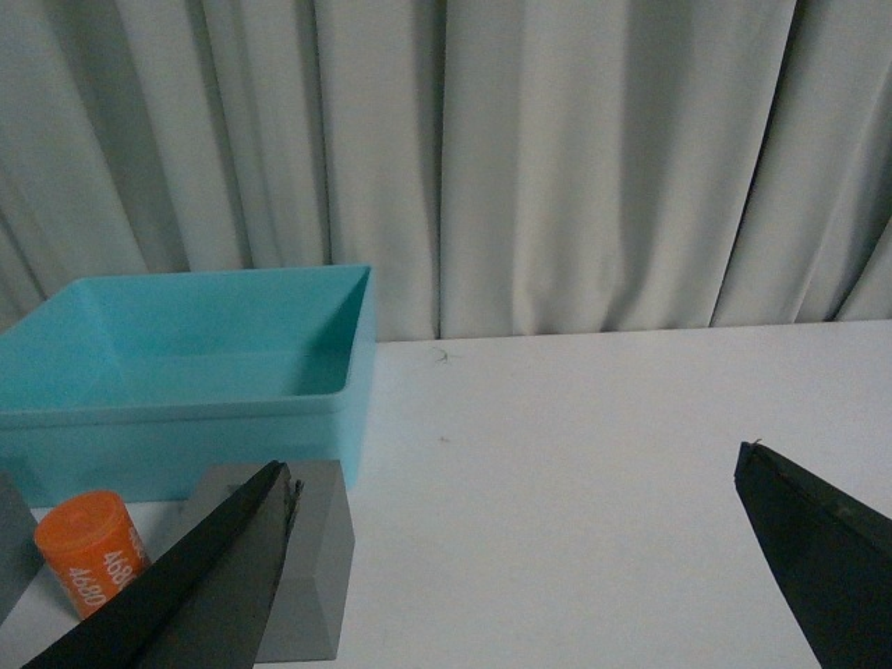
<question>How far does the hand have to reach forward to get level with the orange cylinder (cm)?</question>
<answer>13.8</answer>
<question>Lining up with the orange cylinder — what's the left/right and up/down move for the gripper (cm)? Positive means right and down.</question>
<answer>[-21.4, 19.4]</answer>
